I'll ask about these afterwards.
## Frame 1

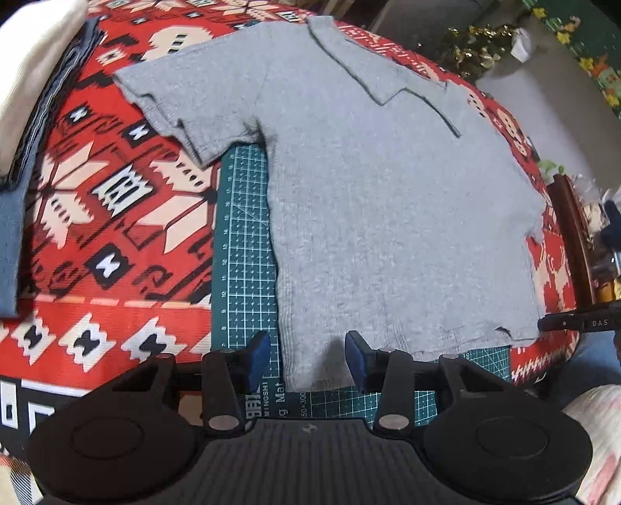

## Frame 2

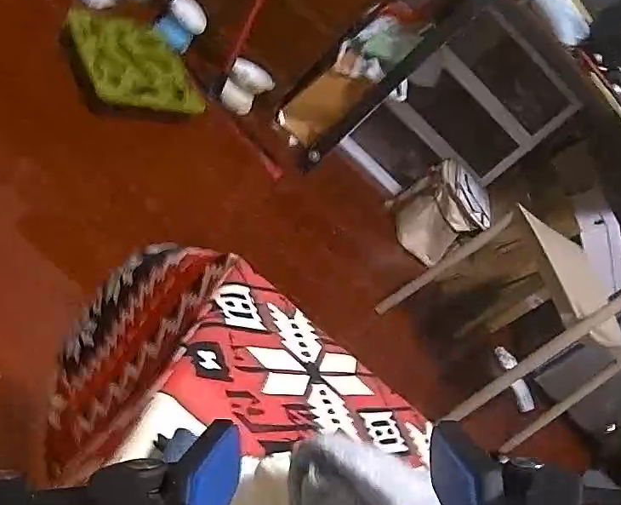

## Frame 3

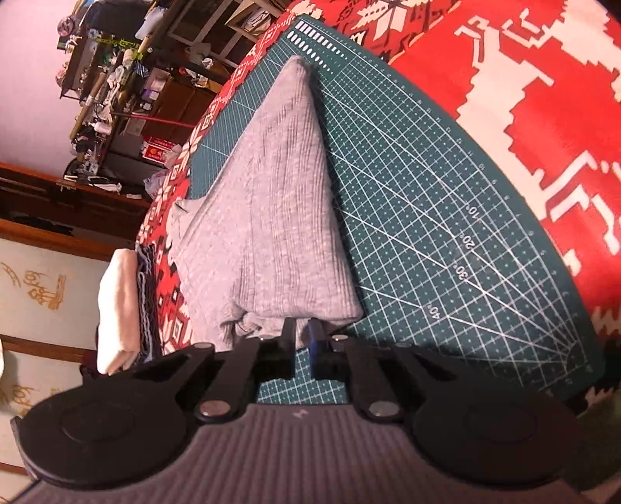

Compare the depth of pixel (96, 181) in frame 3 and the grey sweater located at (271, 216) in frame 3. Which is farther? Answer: pixel (96, 181) in frame 3
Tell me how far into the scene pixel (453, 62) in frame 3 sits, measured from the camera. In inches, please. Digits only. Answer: 5.6
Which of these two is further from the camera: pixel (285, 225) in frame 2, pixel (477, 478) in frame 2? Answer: pixel (285, 225) in frame 2
